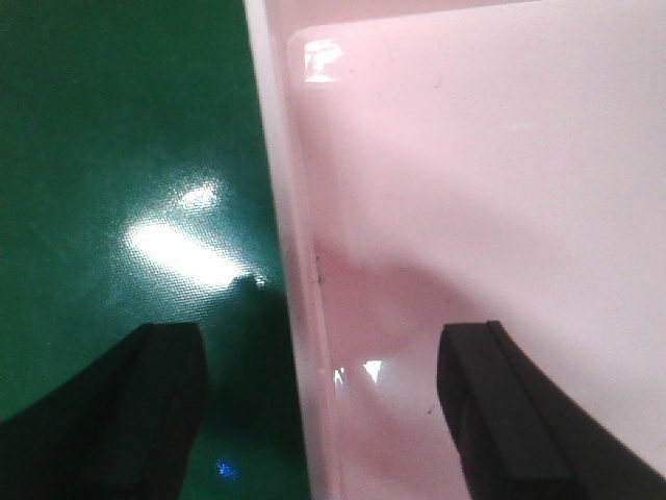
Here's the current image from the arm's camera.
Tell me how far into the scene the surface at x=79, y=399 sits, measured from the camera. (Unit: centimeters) roughly 8.3 centimeters
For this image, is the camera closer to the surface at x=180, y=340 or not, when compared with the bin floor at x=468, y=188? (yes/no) yes
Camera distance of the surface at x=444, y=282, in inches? roughly 7.9 inches
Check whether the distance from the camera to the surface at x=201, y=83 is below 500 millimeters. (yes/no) yes
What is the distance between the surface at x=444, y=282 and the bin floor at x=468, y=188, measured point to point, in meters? roughly 0.038 meters
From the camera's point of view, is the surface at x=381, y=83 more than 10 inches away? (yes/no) no
